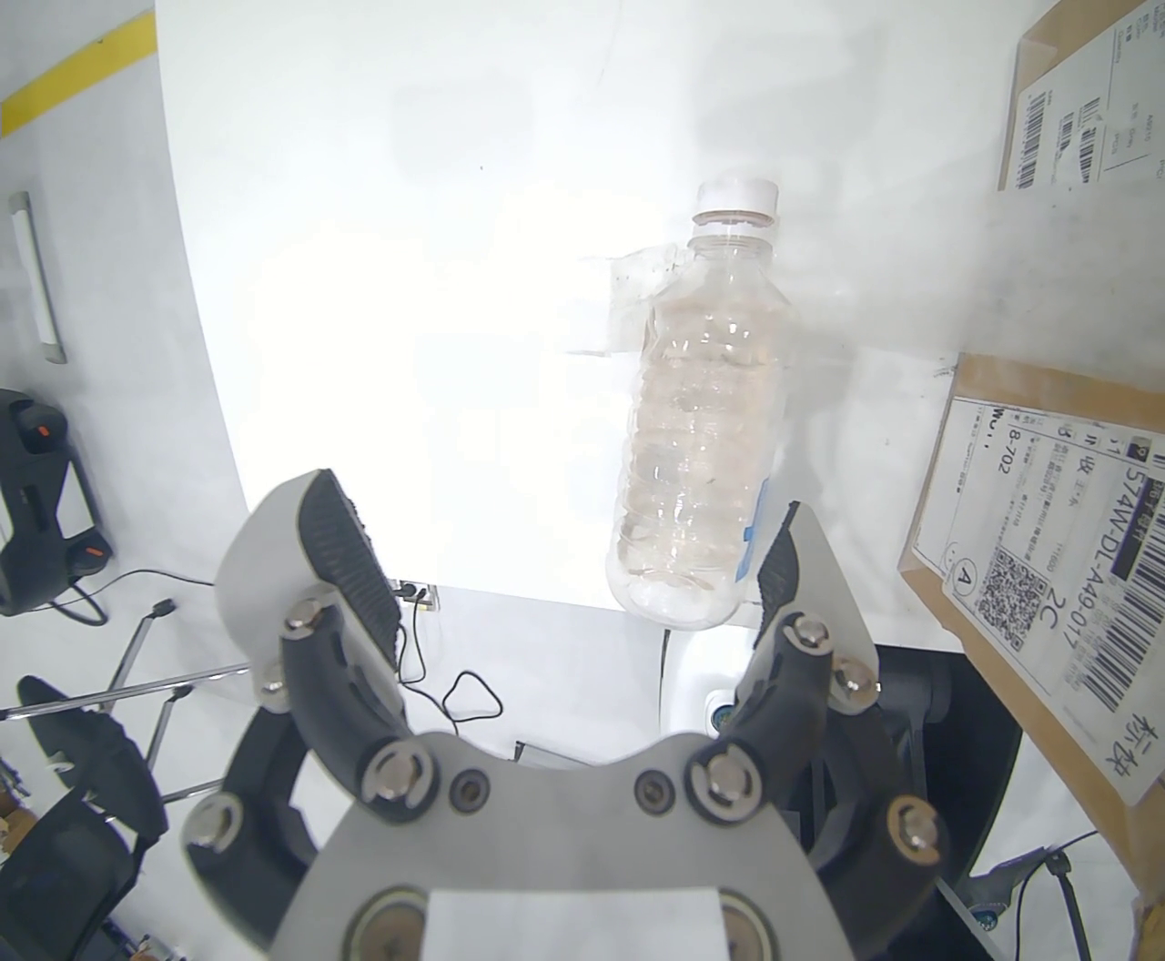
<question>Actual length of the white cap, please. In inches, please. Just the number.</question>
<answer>1</answer>
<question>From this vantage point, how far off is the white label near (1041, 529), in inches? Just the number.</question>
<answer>5</answer>
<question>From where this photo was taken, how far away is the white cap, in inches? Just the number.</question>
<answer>6</answer>
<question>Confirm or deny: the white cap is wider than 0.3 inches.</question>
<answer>Yep.</answer>
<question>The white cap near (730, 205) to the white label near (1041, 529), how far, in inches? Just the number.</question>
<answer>6</answer>
